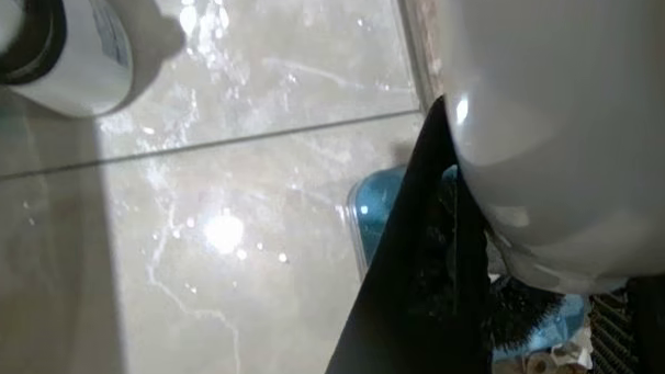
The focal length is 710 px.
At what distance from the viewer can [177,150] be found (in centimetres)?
51.0

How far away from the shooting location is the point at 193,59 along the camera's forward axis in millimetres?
512

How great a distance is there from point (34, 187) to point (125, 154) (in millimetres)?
60

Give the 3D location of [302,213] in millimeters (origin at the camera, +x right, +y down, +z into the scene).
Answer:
(-18, 17, 507)

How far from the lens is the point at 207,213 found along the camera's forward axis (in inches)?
19.98

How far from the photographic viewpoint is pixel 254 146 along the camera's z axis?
510 millimetres

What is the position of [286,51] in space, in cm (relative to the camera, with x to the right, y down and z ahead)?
(-3.0, -9.7, 51.2)

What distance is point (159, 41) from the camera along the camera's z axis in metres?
0.513

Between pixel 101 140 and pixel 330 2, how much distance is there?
0.595 feet

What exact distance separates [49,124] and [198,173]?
100 millimetres

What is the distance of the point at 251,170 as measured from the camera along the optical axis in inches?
20.04

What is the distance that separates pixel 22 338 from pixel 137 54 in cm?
19.8

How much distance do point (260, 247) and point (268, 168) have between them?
0.054 metres

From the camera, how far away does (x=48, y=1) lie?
356mm

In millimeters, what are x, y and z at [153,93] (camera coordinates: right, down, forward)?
(-118, -65, 511)

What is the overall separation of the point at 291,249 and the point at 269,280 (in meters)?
0.025

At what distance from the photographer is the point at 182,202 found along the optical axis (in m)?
0.508

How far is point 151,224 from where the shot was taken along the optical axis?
50.7cm
